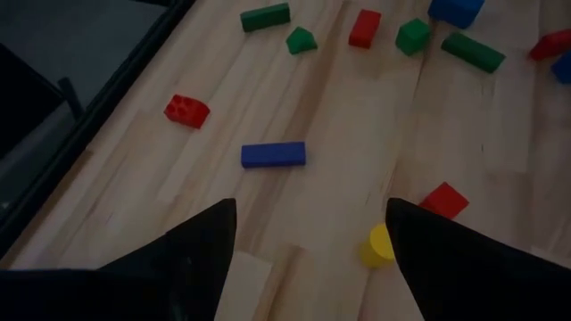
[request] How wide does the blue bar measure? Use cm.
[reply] 2.8
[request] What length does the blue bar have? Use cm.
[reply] 7.6
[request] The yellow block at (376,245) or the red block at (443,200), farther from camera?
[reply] red block
